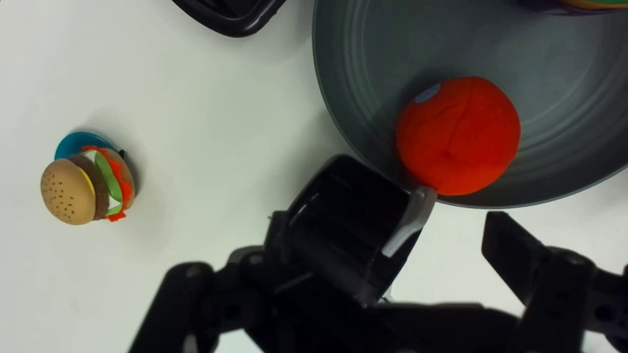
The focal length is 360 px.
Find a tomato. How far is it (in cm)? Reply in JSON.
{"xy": [458, 137], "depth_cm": 21.8}
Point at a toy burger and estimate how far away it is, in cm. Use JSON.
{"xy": [74, 191], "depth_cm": 32.4}
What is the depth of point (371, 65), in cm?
29.3
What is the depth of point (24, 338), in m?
0.522
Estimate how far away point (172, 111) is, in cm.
35.7
